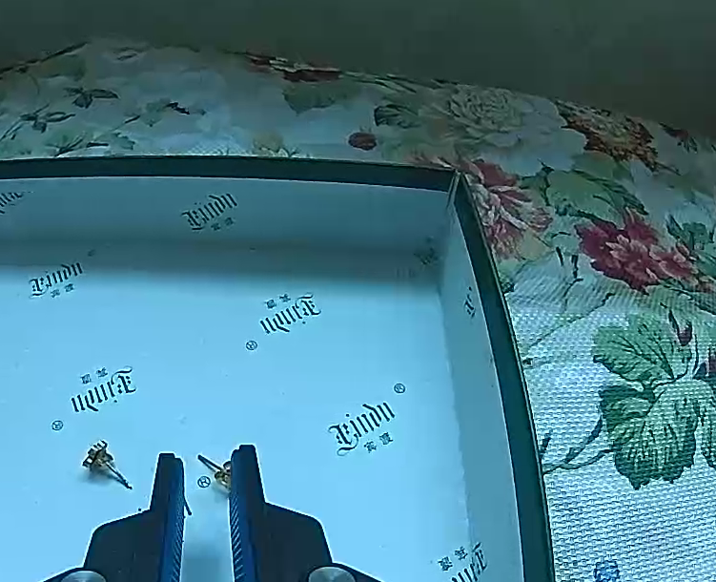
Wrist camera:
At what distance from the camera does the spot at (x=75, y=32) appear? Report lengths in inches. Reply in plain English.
In camera coordinates, the spot at (x=75, y=32) has a depth of 13 inches.
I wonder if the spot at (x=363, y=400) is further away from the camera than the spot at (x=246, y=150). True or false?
false
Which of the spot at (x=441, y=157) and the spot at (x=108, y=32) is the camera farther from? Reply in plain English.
Measured from the camera, the farther of the spot at (x=441, y=157) and the spot at (x=108, y=32) is the spot at (x=108, y=32).
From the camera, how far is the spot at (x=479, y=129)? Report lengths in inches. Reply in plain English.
Along the camera's viewing axis, the spot at (x=479, y=129) is 12 inches out.
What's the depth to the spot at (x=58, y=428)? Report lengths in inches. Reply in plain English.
The distance between the lens and the spot at (x=58, y=428) is 5 inches.
